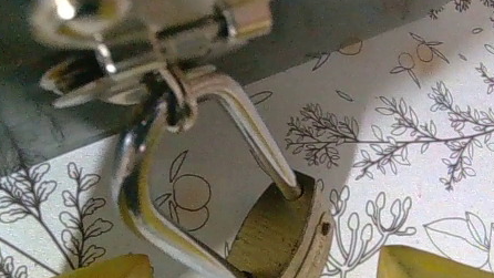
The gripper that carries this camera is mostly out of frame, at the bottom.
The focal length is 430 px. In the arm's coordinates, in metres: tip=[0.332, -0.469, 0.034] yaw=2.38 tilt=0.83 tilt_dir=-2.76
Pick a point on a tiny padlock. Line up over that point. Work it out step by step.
Tiny padlock: pixel (268, 275)
Going straight down, the gripper lands at: (264, 270)
Offset right in the image ≈ -0.003 m
Offset up in the image ≈ 0.000 m
Image right, in the arm's axes = (cos(yaw), sin(yaw)) = (cos(2.38), sin(2.38)) = (-0.724, 0.690)
Image up, in the arm's axes = (-sin(yaw), cos(yaw)) = (-0.690, -0.724)
Move = offset right × image right + offset up × image up = -0.003 × (-0.724, 0.690) + 0.000 × (-0.690, -0.724) = (0.002, -0.002) m
Goal = tip + move = (0.332, -0.469) + (0.002, -0.002) = (0.334, -0.471) m
Length of the move = √(0.002² + (-0.002)²) = 0.003 m
Already lined up (within 0.02 m)? 0.003 < 0.02, so yes
